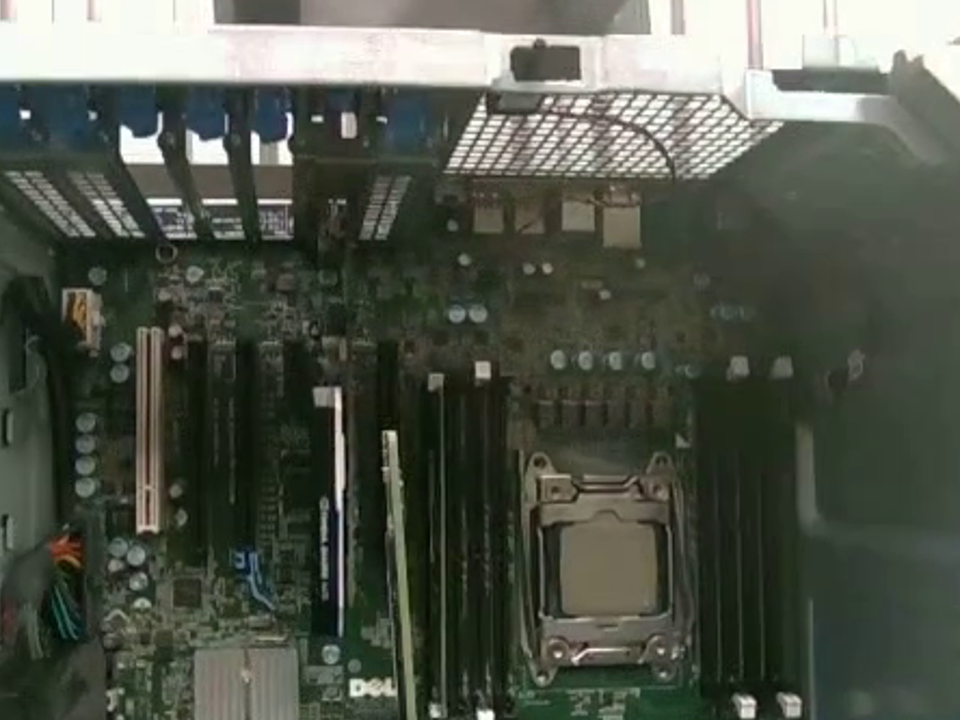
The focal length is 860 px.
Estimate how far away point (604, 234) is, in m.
0.360
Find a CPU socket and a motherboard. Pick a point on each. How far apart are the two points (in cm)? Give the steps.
CPU socket: pixel (606, 593), depth ≈ 37.5 cm
Motherboard: pixel (582, 394), depth ≈ 38.4 cm
Gap across the image ≈ 8.8 cm
Depth gap = 38.4 - 37.5 = 0.9 cm
Total distance = √(gap across the image² + depth gap²) = √(8.8² + 0.9²) = 8.8 cm
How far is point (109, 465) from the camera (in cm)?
36.7
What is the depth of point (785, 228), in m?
0.350
